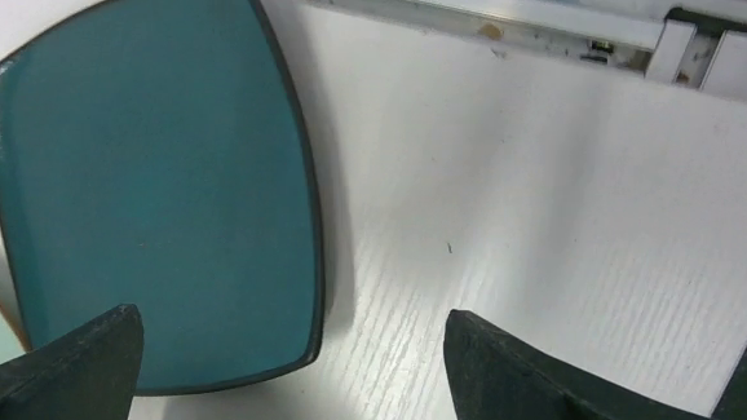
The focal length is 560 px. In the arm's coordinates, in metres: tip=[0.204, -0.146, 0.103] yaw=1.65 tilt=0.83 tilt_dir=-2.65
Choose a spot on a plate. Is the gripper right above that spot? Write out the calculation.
Plate: pixel (145, 135)
Going straight down, the gripper lands at: (390, 261)
Error right in the image ~ -0.114 m
Error up in the image ~ 0.055 m
Image right, in the arm's axes = (cos(yaw), sin(yaw)) = (cos(1.65), sin(1.65)) = (-0.079, 0.997)
Image up, in the arm's axes = (-sin(yaw), cos(yaw)) = (-0.997, -0.079)
Move = error right * image right + error up * image up = -0.114 * (-0.079, 0.997) + 0.055 * (-0.997, -0.079) = (-0.046, -0.118) m
Target = tip + move = (0.204, -0.146) + (-0.046, -0.118) = (0.158, -0.264) m
Distance to move = sqrt((-0.046)**2 + (-0.118)**2) = 0.127 m
Lined up (within 0.02 m)? 0.127 >= 0.02, so no
